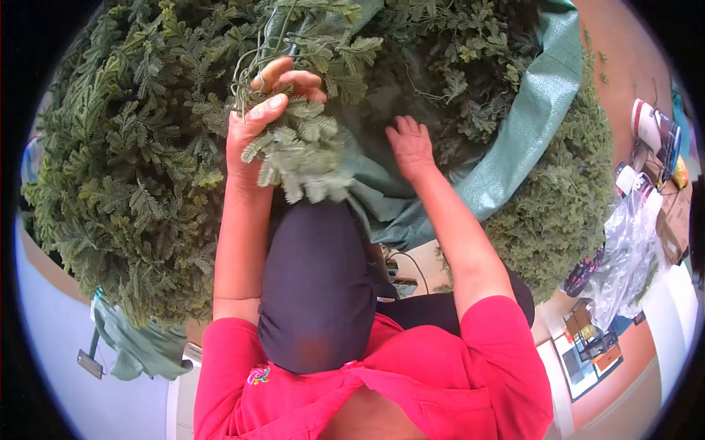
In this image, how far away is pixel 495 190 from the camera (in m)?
0.373

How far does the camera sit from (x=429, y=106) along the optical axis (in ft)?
1.476

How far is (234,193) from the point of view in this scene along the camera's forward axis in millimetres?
230

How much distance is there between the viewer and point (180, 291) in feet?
1.069

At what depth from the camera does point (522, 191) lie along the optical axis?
47.7 cm

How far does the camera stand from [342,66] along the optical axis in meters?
0.219

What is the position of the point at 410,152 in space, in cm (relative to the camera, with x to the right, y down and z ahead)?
(9.2, -15.2, 40.3)

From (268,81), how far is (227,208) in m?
0.156

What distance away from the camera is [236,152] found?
0.605ft

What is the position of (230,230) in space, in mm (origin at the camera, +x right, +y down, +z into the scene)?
(-160, -2, 240)

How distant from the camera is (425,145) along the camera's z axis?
405mm

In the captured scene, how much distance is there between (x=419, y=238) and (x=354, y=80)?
0.358 metres

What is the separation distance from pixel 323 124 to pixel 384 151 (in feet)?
1.117

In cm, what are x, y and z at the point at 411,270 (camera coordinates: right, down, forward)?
(21.1, 16.2, 94.3)

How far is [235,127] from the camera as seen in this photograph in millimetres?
170

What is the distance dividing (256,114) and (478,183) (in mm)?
408
